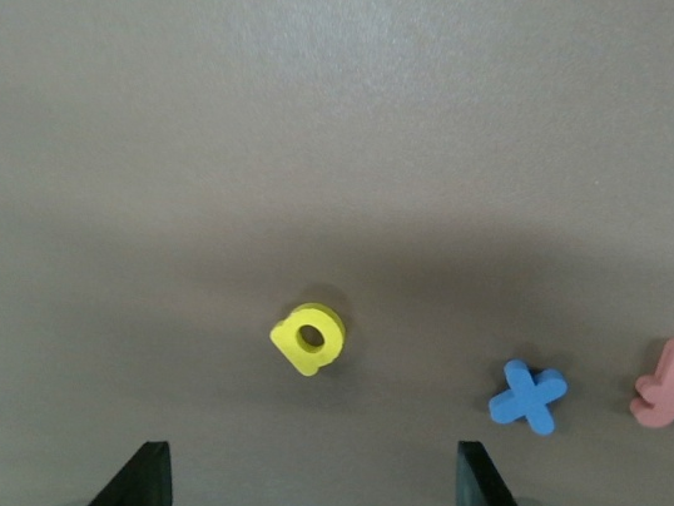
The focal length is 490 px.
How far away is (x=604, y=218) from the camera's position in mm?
166

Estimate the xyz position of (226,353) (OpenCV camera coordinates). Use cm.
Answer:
(-4.5, 4.1, 19.8)

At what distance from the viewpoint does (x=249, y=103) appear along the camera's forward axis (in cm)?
17.4

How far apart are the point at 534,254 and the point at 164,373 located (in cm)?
15.5

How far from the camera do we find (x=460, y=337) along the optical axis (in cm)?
18.3

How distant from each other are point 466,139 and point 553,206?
38 mm

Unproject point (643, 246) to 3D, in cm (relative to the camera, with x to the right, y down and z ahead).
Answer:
(10.7, -0.2, 16.6)

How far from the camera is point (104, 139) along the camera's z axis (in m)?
0.184

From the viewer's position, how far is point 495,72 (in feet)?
0.526

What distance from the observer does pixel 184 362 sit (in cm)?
20.2

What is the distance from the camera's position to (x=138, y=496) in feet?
0.411

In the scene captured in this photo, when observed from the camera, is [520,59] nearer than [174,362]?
Yes

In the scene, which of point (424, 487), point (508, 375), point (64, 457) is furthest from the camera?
point (64, 457)

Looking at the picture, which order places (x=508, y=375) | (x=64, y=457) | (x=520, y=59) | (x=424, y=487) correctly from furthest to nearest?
(x=64, y=457) → (x=424, y=487) → (x=508, y=375) → (x=520, y=59)

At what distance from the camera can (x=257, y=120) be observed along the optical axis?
175mm

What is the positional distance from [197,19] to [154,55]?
0.020 metres

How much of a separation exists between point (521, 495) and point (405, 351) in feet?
0.263

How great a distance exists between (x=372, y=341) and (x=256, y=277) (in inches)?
2.03

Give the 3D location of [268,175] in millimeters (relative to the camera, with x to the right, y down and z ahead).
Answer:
(-25, -28, 179)

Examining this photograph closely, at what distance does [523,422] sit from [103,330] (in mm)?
176

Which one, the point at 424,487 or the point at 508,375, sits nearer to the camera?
the point at 508,375

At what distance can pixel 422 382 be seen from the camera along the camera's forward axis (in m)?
0.189

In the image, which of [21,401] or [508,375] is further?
[21,401]
